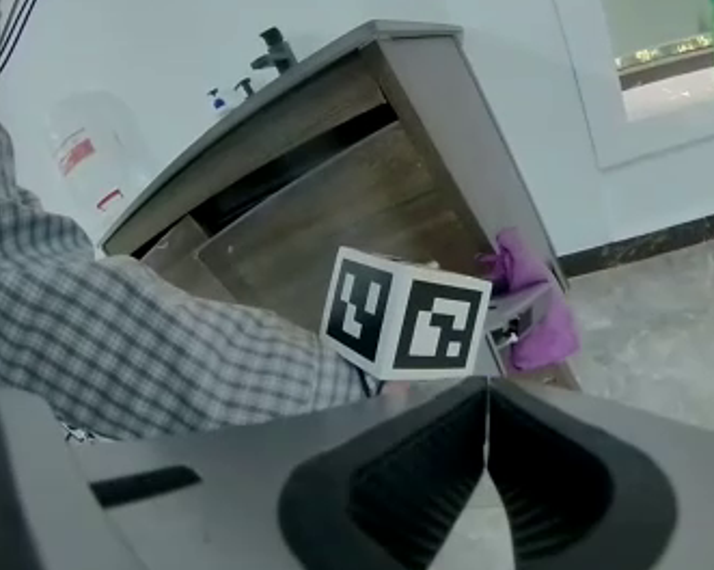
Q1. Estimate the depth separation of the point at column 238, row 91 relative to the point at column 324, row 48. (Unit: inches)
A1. 23.9 inches

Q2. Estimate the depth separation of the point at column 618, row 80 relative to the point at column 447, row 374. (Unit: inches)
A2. 10.0 inches

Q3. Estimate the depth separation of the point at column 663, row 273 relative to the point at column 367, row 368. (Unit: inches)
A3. 17.3 inches

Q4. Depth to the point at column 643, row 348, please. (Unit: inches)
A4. 22.3 inches

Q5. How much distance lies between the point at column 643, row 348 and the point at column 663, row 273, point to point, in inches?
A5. 10.3 inches

